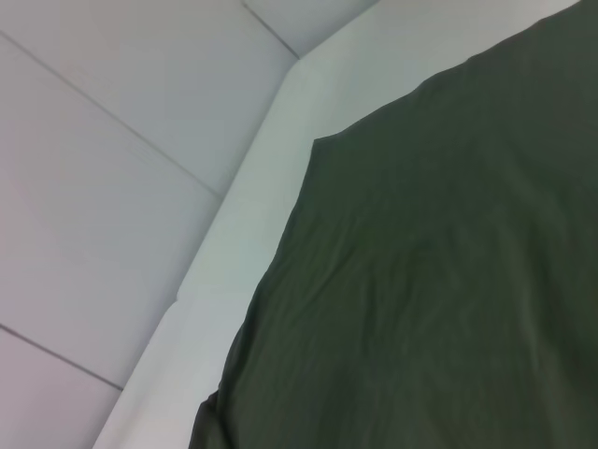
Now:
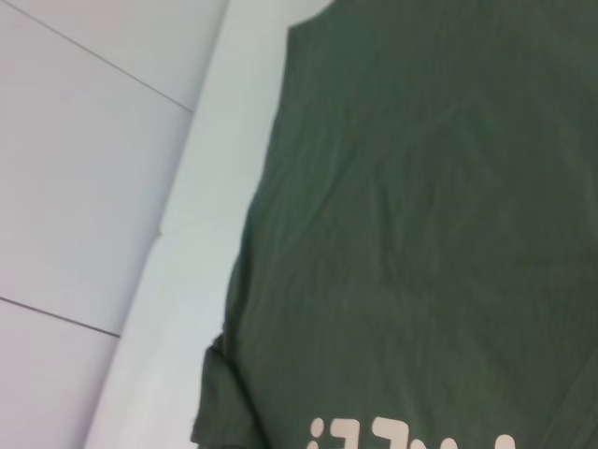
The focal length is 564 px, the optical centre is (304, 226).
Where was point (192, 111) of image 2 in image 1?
[221, 198]
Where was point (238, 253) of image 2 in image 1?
[244, 322]
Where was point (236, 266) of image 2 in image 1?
[240, 333]
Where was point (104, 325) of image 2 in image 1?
[110, 377]
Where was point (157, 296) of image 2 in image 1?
[164, 356]
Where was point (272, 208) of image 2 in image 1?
[279, 287]
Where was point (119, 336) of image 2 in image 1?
[122, 387]
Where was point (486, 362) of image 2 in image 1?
[431, 431]
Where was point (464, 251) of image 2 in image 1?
[427, 339]
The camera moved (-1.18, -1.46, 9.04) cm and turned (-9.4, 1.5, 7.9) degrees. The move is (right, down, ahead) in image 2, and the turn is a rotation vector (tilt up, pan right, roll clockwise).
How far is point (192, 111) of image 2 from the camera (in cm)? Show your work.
Same point in image 1: (221, 198)
Lens distortion: small
With the camera's turn undone = (221, 198) rotated by (9.4, -1.5, -7.9) degrees = (194, 117)
Shift in y = 117 − 111 = 6 px, too small to triangulate
Estimated depth ≈ 93.9 cm
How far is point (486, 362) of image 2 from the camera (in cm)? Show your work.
Same point in image 1: (431, 431)
Lens distortion: small
With the camera's turn undone = (431, 431) rotated by (9.4, -1.5, -7.9) degrees = (430, 314)
Shift in x = 430 − 486 = -56 px
Pixels from centre = 430 − 304 = 126 px
Depth = (focal length × move right − pixels from centre × move ahead) / shift = (564 × (-1.18) − 126 × 9.04) / (-56) = (-665.52 − 1139.04) / (-56) = -1804.56 / (-56) = 32.2 cm
